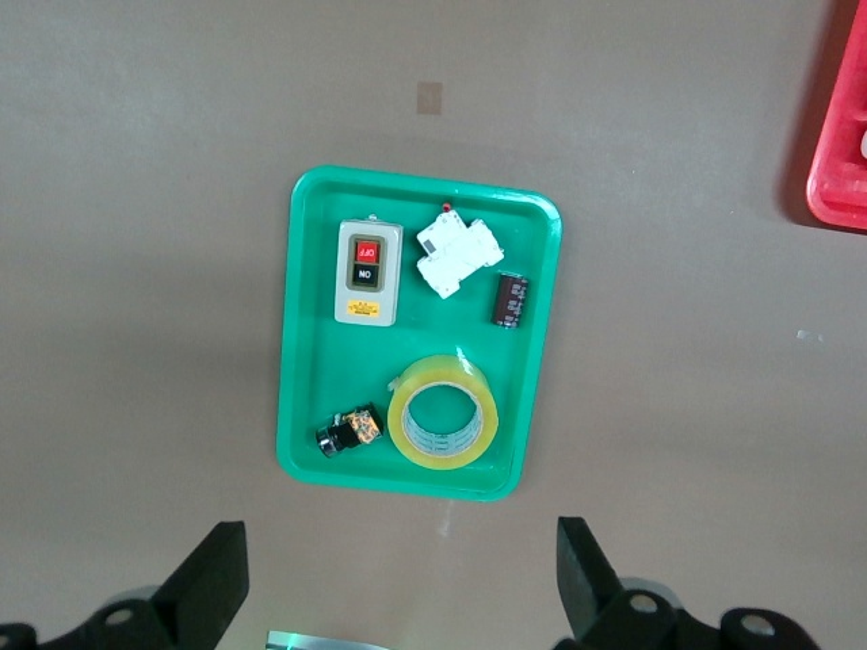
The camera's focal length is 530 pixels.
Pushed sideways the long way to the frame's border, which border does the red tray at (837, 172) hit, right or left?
Left.
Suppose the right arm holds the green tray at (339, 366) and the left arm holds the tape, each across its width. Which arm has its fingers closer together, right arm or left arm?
Left arm.
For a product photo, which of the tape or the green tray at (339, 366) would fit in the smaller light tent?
The tape.
